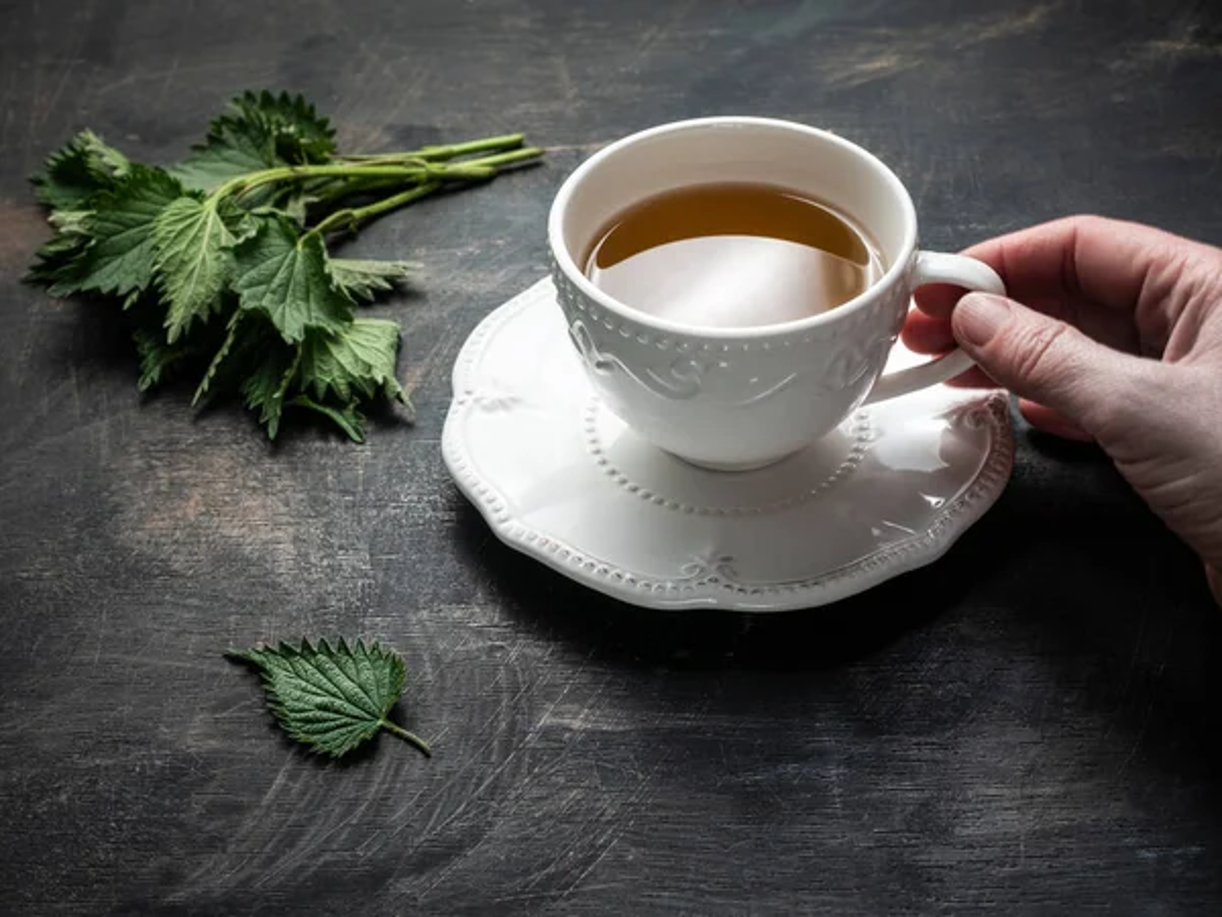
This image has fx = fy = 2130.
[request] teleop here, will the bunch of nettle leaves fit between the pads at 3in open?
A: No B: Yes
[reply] A
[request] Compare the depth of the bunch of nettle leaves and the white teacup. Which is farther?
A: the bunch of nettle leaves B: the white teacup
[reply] A
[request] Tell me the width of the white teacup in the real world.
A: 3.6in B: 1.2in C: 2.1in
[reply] A
